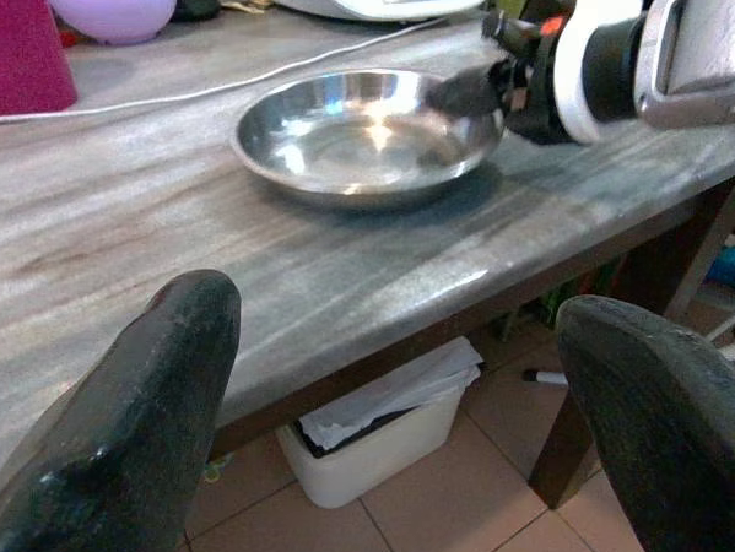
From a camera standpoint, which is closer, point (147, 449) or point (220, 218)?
point (147, 449)

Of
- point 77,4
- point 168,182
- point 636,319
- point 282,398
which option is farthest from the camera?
point 77,4

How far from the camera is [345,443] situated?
2.296 feet

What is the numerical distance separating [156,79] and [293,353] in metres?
0.348

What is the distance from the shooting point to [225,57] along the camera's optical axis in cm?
47.7

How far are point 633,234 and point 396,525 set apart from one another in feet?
2.317

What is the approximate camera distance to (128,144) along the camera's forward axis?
330 millimetres

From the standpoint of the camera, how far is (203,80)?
16.71 inches

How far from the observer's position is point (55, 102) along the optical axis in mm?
382

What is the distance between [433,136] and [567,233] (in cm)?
11.6

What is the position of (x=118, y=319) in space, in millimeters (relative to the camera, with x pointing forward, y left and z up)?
(202, 101, -18)

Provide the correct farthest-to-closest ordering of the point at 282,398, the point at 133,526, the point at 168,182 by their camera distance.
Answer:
the point at 168,182
the point at 282,398
the point at 133,526

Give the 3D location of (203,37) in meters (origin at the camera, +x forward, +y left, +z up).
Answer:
(0.533, 0.177, 0.257)

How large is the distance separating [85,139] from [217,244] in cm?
17.4

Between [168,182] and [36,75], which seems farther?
[36,75]

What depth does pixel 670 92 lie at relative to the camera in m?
0.201

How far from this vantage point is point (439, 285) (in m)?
0.220

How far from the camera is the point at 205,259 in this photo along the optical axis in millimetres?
232

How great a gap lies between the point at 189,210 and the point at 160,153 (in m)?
0.078

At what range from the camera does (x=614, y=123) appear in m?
0.246

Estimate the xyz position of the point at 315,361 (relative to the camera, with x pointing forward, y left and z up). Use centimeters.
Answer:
(19.3, 2.0, -3.3)

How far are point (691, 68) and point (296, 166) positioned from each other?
19.9 centimetres

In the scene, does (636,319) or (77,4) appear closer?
(636,319)
